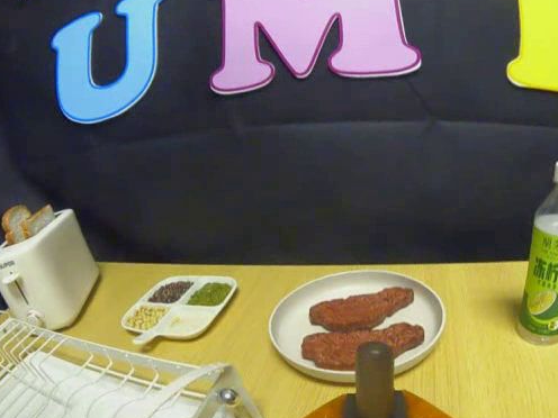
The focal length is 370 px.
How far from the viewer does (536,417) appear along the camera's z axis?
20.0cm

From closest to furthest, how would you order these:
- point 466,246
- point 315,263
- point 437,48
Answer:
point 437,48, point 466,246, point 315,263

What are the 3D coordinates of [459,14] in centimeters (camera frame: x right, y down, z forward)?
(25.8, -37.8, 46.7)

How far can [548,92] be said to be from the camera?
0.47 m

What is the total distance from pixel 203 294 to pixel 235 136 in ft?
0.99

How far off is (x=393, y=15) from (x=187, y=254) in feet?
2.05

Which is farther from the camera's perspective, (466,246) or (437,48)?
(466,246)

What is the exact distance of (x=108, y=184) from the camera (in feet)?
2.39

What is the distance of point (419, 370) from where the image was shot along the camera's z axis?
0.30 metres

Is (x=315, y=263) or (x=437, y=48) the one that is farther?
(x=315, y=263)

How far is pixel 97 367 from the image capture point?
14.51 inches

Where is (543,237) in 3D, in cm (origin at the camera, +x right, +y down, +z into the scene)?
(23.2, 2.4, 26.5)

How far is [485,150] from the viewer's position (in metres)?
0.53

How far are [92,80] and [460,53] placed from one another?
2.287 feet

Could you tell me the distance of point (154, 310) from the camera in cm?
50.9

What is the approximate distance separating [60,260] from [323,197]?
1.539ft

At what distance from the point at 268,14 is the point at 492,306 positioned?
0.62 metres

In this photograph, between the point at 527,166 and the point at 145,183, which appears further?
the point at 145,183

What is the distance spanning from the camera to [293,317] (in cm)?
43.5

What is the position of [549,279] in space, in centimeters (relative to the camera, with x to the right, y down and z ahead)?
(24.4, 7.0, 26.5)

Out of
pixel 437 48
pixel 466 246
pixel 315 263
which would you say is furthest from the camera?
pixel 315 263

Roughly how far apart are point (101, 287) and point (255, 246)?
1.064 ft

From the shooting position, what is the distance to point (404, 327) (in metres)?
0.36
